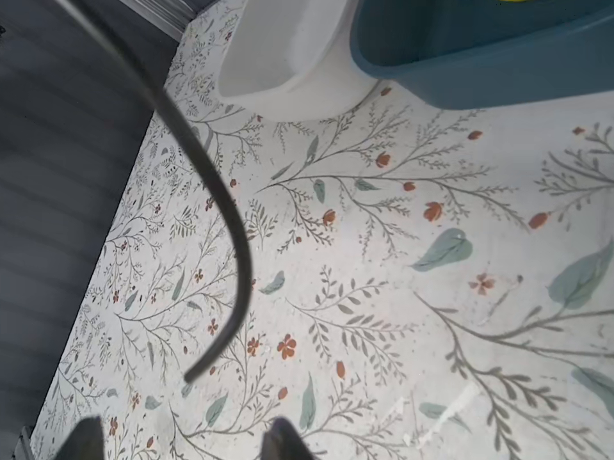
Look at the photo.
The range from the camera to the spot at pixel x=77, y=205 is 67 cm.
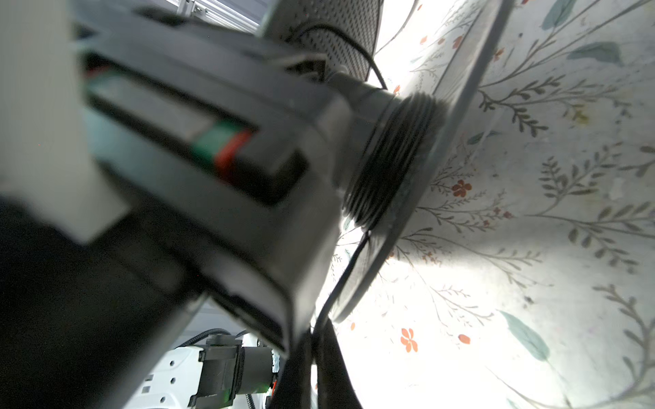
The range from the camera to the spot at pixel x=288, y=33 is 8 cm.
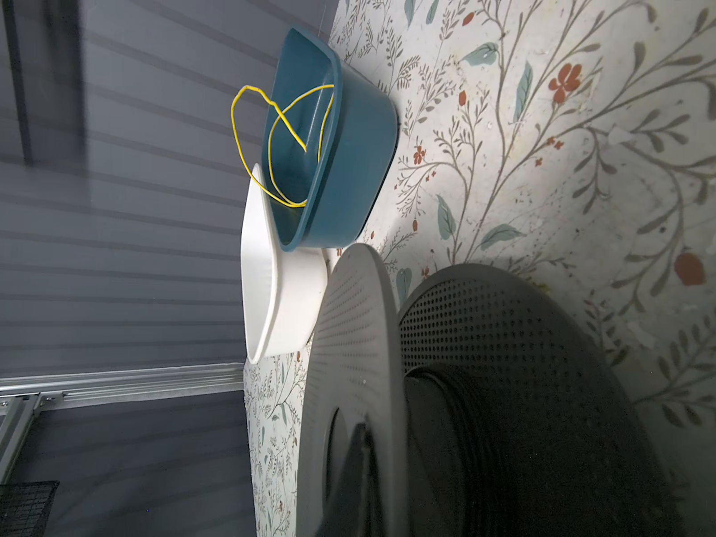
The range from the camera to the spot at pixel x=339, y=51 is 39 cm.
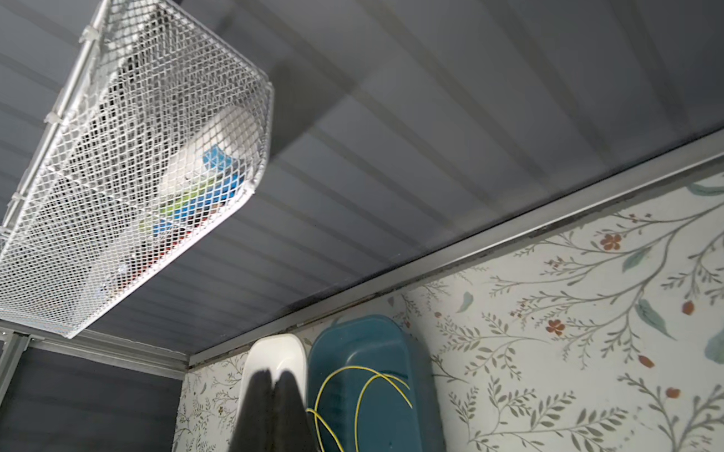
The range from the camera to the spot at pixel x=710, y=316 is 37 cm.
